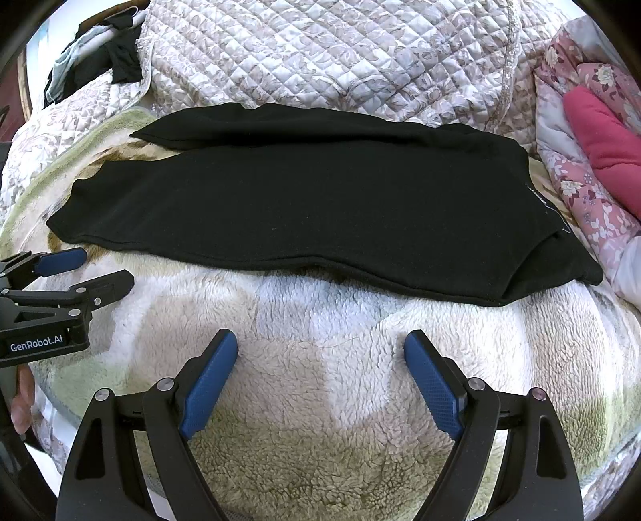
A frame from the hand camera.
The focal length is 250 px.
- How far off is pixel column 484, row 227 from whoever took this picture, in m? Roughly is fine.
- 0.15 m.
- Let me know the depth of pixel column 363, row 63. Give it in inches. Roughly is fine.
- It's 12 in away.
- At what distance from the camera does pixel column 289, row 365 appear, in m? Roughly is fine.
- About 0.11 m from the camera.
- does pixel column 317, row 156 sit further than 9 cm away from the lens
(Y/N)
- Y
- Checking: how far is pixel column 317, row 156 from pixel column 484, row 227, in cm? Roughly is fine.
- approx 16 cm
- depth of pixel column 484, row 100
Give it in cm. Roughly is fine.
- About 29 cm.
